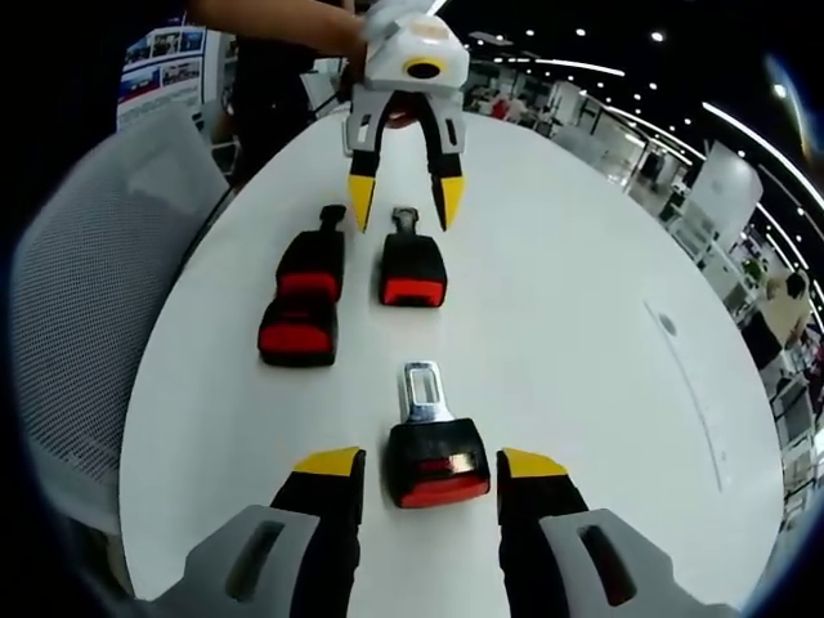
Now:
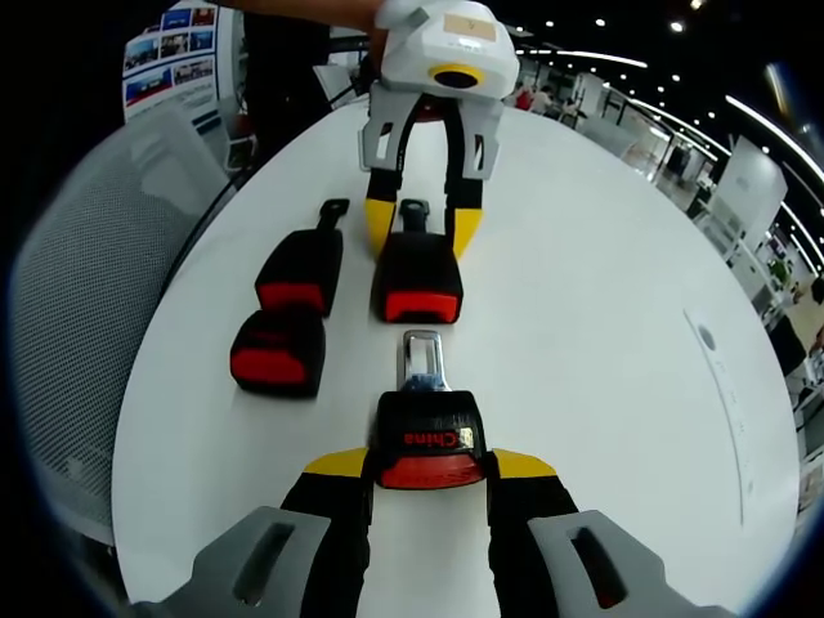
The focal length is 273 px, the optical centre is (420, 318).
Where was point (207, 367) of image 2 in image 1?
[226, 348]
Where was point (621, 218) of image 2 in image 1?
[587, 221]
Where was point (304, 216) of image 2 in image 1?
[304, 219]
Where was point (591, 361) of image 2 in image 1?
[556, 338]
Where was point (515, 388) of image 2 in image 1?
[493, 357]
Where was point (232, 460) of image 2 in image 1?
[255, 426]
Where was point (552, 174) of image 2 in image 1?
[524, 182]
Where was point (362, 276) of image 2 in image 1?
[362, 269]
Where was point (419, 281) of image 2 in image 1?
[413, 271]
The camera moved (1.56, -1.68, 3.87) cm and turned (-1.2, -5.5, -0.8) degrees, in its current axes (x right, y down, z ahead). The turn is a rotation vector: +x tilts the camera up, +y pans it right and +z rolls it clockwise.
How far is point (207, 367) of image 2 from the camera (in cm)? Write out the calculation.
Match in image 1: (226, 348)
Lens distortion: too large to triangulate
Depth by eye ≈ 14.3 cm
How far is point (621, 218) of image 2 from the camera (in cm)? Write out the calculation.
Match in image 1: (587, 221)
Lens distortion: too large to triangulate
Depth by eye ≈ 35.2 cm
